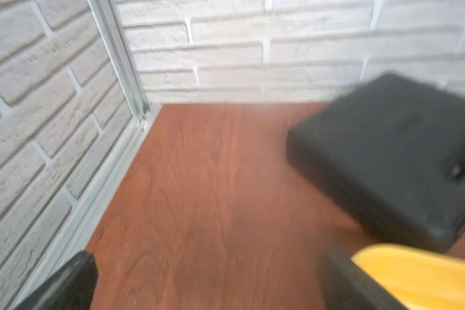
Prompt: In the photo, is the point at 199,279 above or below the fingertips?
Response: below

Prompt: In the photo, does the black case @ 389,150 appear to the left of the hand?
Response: no

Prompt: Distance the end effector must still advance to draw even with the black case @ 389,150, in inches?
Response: 6.6 inches

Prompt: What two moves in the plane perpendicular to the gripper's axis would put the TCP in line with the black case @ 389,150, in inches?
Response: 8.2 inches right / 2.5 inches down

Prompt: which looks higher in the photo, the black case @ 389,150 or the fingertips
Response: the black case @ 389,150

